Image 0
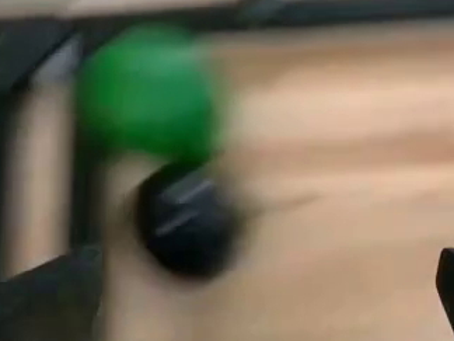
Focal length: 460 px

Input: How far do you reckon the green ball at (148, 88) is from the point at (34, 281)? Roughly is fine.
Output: Roughly 201 mm.
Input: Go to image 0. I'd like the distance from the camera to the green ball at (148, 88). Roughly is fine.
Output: About 271 mm from the camera.
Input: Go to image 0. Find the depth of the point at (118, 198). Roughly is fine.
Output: Its depth is about 272 mm.
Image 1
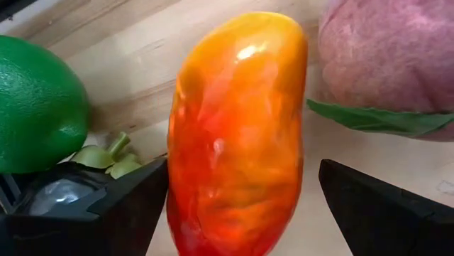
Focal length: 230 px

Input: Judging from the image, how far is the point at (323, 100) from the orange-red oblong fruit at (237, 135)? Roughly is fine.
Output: My estimate is 70 mm.
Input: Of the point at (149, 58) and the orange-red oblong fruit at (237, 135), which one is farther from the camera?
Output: It would be the point at (149, 58).
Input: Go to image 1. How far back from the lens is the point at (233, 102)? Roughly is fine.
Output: Around 76 mm.
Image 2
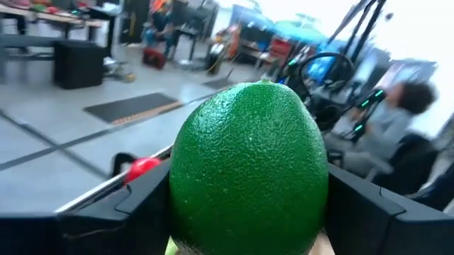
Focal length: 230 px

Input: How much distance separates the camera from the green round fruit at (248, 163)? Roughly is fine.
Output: Close to 73 mm.
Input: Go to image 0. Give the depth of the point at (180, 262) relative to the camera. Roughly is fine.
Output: Roughly 259 mm.
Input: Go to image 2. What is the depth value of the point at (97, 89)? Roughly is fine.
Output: Close to 3269 mm.
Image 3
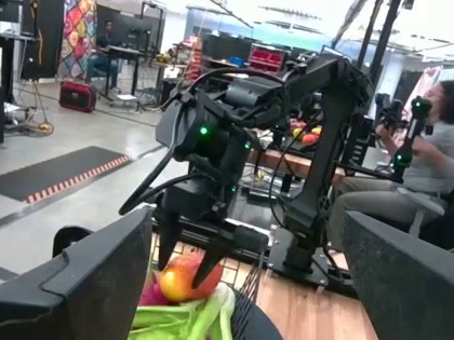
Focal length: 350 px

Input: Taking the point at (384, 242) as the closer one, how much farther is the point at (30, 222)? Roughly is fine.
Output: 2139 mm farther.
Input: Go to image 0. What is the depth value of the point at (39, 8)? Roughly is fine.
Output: The point at (39, 8) sits about 317 mm away.
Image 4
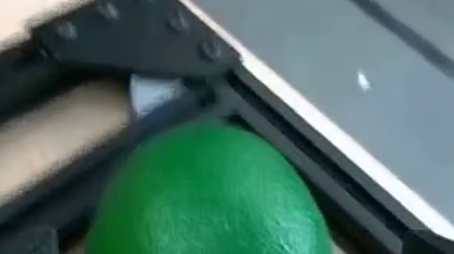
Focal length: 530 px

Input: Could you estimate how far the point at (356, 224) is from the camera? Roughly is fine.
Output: 189 mm or so.
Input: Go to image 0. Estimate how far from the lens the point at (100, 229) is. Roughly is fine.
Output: I'd estimate 266 mm.
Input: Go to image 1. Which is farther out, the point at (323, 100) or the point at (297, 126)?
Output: That's the point at (323, 100).
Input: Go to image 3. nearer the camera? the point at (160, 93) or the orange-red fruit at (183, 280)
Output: The orange-red fruit at (183, 280).
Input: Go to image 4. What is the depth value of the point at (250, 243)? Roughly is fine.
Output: Approximately 126 mm.
